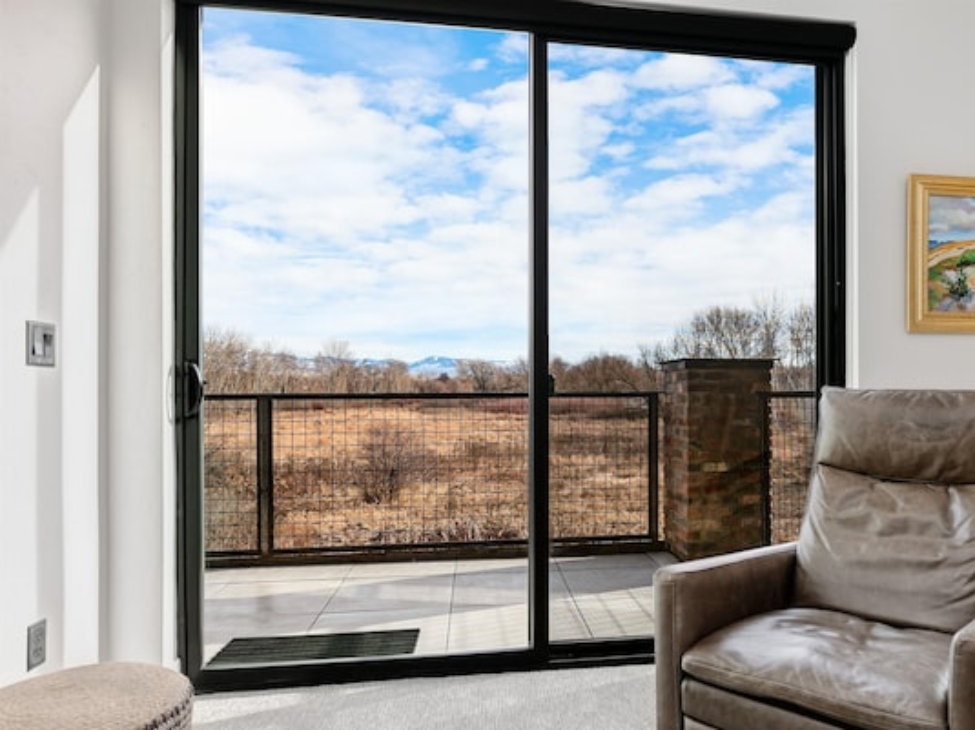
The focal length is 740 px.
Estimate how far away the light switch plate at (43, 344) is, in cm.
198.9
